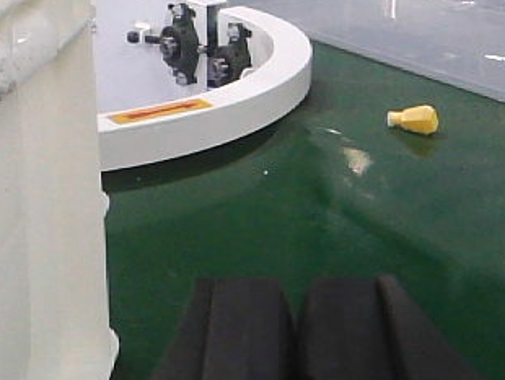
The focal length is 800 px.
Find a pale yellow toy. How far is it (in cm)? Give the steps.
Location: (419, 119)
Edges: (386, 119), (437, 119)
Apparent size = 437 - 386 = 51 px
True size: about 4.5 cm
Distance = focal length * true size / apparent size = 800 * 4.5 / 51 = 70.6 cm
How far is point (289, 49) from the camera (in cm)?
80.9
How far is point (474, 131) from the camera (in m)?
0.71
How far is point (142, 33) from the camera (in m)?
1.07
